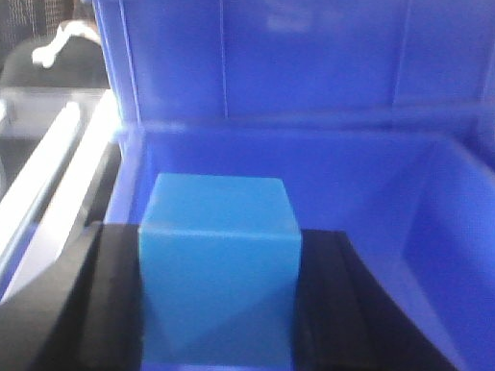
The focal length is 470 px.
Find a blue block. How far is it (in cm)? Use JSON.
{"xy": [220, 236], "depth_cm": 10.2}
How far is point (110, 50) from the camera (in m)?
0.502
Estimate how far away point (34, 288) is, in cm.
8.9
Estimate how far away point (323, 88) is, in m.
0.521
